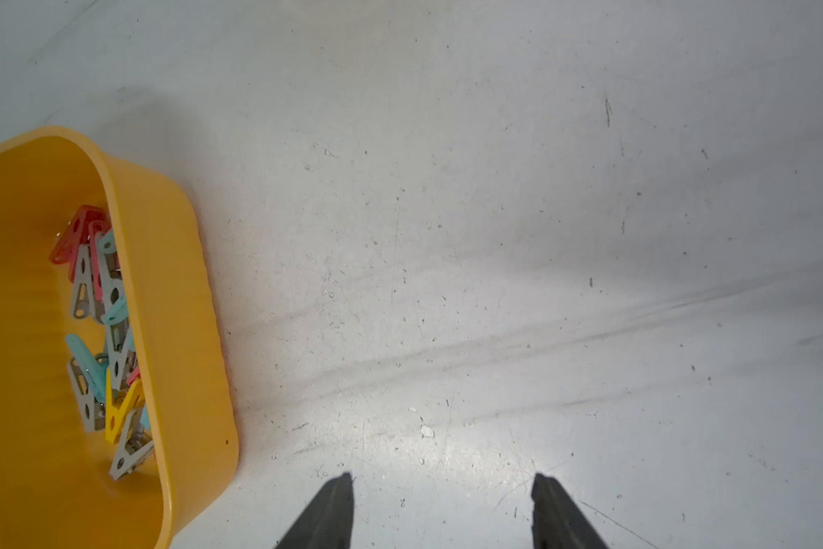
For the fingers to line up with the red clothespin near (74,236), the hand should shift 28.2 centimetres left.
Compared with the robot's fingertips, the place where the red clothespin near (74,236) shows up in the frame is higher.
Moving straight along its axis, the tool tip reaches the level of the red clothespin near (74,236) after 19.5 centimetres.
